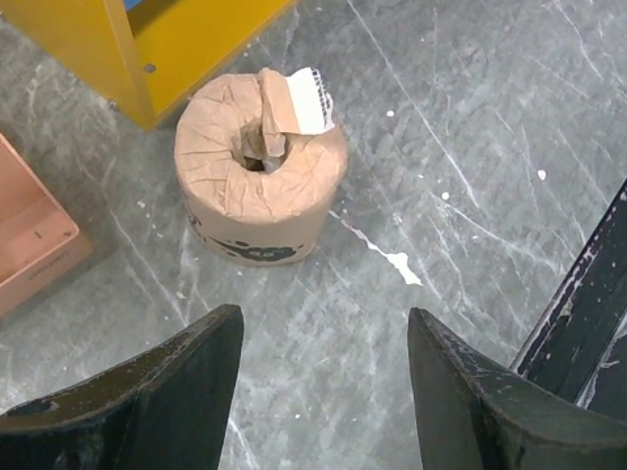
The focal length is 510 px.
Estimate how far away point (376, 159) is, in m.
0.47
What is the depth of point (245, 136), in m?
0.34
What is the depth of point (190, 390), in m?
0.11
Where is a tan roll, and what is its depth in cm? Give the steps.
Pixel: (259, 217)
Edge pixels: (177, 135), (332, 197)
Size in the image = sqrt((332 - 177)^2 + (197 - 135)^2) = 167 px
True size: about 10.3 cm
Depth = focal length * true size / size in the image = 510 * 10.3 / 167 = 31.5 cm
